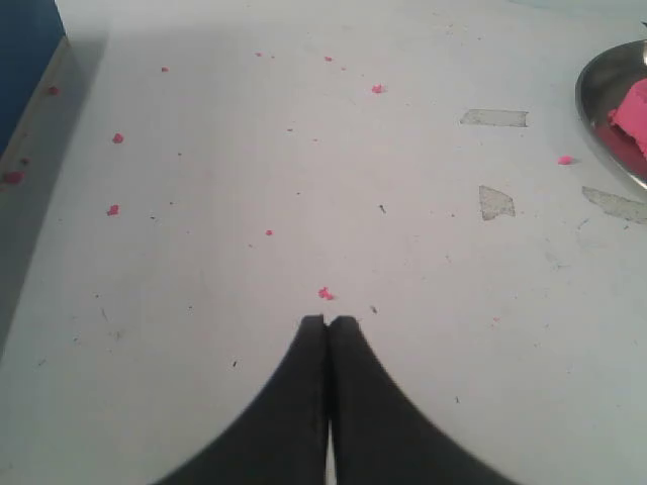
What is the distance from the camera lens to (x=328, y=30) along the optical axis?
465mm

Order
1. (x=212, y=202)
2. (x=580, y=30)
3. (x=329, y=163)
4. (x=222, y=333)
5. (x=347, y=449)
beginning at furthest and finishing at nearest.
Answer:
(x=580, y=30)
(x=329, y=163)
(x=212, y=202)
(x=222, y=333)
(x=347, y=449)

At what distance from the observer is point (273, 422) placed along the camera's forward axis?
0.07 metres

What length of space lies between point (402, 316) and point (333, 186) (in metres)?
0.10

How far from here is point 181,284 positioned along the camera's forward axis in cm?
26.1

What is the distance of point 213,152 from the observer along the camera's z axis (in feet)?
1.11

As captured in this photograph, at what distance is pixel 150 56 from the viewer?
0.43m

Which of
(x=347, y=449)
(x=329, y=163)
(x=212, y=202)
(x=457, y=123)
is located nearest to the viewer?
(x=347, y=449)

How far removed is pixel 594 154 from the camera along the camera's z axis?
1.113 ft

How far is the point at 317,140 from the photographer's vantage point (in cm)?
34.7

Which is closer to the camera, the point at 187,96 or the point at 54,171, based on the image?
the point at 54,171

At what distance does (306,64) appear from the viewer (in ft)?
1.38

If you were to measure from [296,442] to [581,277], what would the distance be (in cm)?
24.5

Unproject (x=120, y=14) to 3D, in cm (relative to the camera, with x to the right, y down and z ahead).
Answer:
(-19.3, -19.6, 48.1)

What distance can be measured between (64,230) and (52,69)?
7.13 inches

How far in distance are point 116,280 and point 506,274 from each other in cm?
20.7

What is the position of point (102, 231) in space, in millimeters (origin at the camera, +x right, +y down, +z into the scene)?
(-126, 7, 286)

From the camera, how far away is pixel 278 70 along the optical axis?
413 mm

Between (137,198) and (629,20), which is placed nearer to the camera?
(137,198)

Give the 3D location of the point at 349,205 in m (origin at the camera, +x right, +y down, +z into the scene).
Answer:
(0.017, -0.009, 0.303)

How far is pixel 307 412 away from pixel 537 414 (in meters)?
0.18

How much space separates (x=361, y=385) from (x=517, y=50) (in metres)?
0.43

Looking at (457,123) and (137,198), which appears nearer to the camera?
(137,198)
